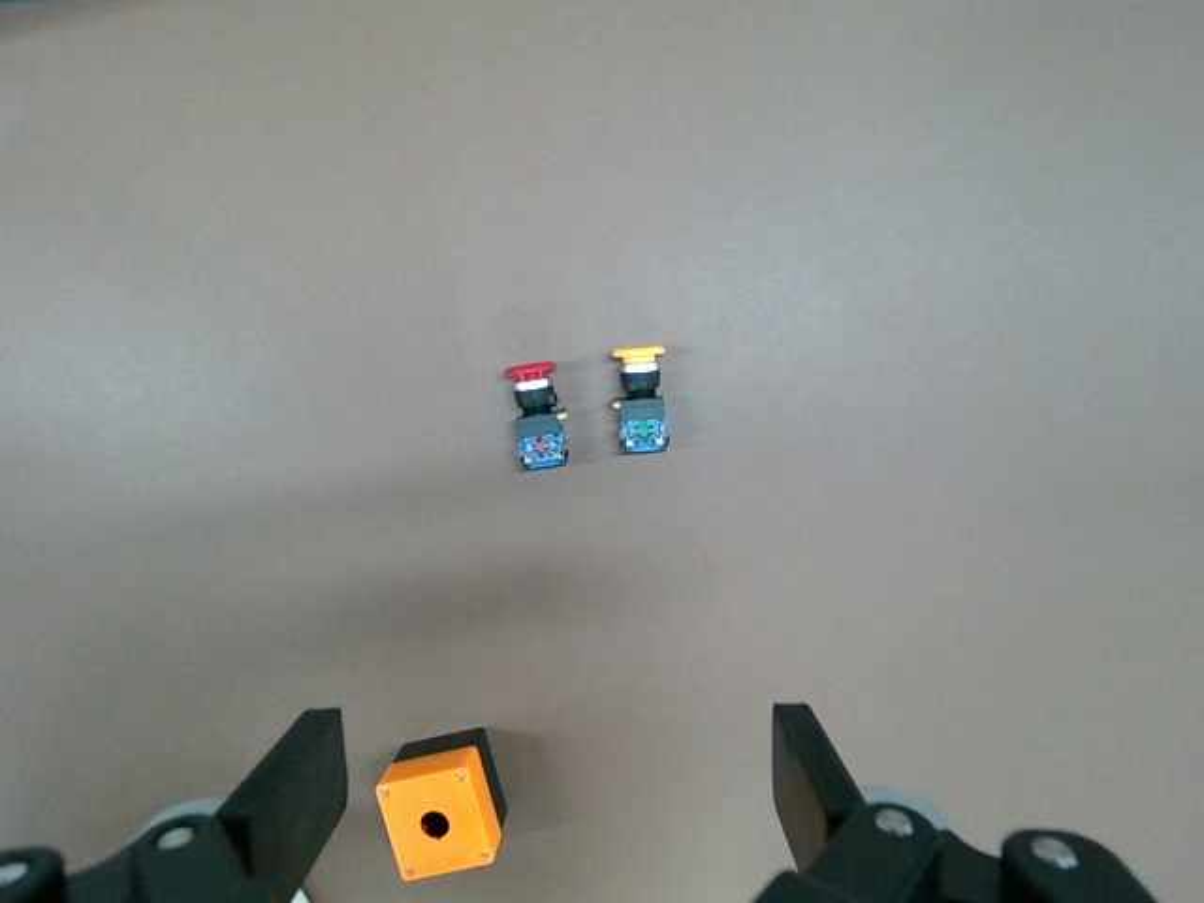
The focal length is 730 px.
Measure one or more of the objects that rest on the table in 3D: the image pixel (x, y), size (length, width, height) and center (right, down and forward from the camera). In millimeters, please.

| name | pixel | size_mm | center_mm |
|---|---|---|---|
| orange and black box | [443, 804] | [83, 82, 63] | [-117, 267, 563] |
| blue toy figure | [540, 439] | [77, 35, 28] | [-46, -27, 544] |

